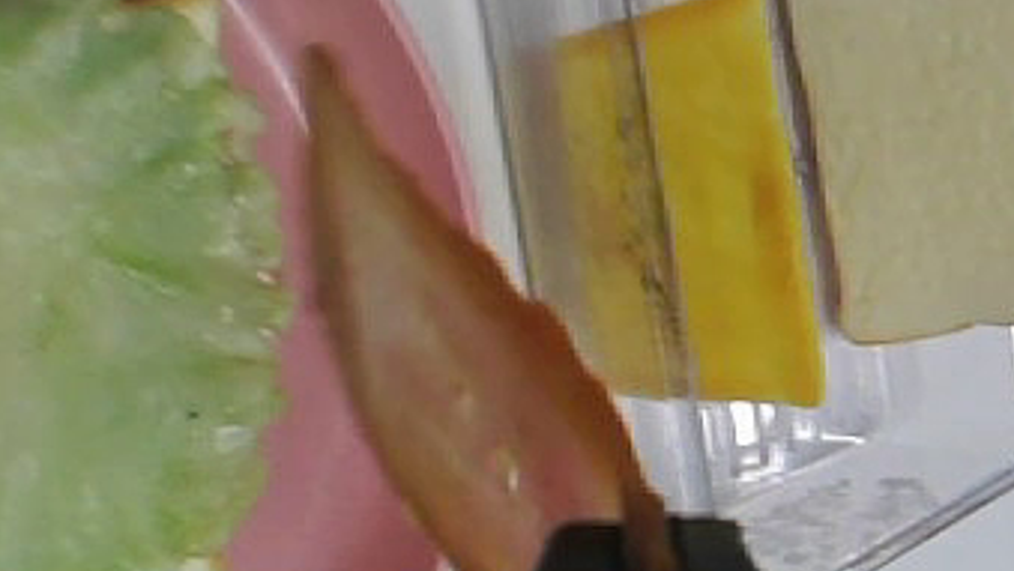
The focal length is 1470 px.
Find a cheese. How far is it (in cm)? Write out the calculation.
Pixel: (743, 321)
Edge pixels: (642, 19), (706, 399)
Size in the image = √((706 - 642)² + (399 - 19)²) = 385 px
True size ≈ 7.6 cm
Depth = focal length × true size / size in the image = 1470 × 7.6 / 385 = 29.0 cm
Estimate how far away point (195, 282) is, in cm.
24.5
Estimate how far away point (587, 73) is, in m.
0.30
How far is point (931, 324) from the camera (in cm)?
37.7
